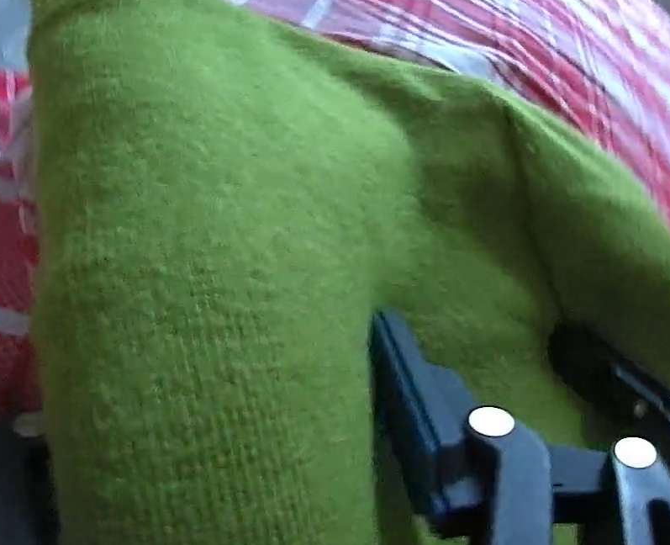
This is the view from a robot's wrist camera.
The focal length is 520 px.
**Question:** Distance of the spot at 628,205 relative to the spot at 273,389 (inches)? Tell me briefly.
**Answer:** Best guess: 5.6 in.

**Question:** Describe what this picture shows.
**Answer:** A close-up shows a fuzzy green knit fabric item lying on red and white patterned cloth, with dark gripper parts marked by white dots at the lower right.

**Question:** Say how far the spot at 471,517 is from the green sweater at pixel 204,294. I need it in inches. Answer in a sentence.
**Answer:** I get 2.1 in.

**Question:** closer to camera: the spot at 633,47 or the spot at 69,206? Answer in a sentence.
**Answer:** That would be the spot at 69,206.

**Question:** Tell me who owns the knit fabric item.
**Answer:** I can't tell who owns the knit fabric item from this photo.

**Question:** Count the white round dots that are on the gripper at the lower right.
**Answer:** There are two white round dots on the gripper at the lower right.

